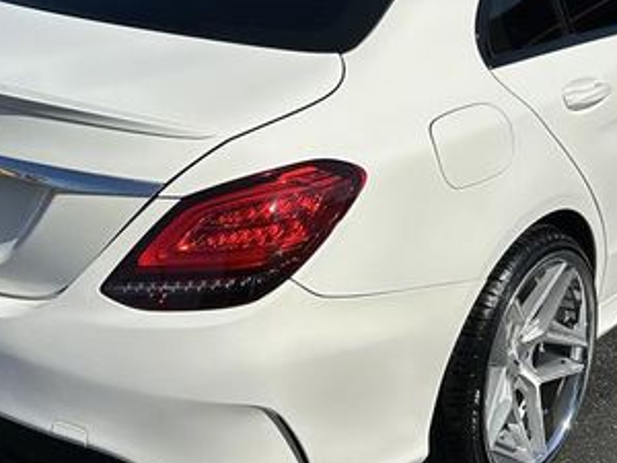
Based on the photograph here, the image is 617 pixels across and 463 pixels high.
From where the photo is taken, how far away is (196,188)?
2.12 metres

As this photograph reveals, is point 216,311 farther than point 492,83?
No

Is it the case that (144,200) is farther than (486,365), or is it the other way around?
(486,365)

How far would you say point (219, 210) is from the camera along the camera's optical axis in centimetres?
213

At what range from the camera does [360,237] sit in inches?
87.3

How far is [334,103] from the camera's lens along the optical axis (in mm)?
2304

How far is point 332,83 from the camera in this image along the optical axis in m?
2.35

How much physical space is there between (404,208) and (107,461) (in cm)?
77

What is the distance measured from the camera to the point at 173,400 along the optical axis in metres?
2.13

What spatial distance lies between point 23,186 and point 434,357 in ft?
3.07

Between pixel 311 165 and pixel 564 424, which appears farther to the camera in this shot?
pixel 564 424

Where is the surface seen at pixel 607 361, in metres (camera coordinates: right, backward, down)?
(0.96, -3.58, 0.42)

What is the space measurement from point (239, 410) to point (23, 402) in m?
0.43

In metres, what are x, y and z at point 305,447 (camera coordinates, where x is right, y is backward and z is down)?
(-0.01, -2.25, 0.43)

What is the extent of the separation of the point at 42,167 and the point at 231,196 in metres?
0.39

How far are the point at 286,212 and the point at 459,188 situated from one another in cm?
46

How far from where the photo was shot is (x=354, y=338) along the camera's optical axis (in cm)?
224

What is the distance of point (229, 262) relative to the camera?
6.97ft

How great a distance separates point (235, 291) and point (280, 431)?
0.99ft

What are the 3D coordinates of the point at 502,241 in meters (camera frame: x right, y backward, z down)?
(0.44, -2.53, 0.02)

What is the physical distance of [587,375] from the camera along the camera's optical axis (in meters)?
3.04
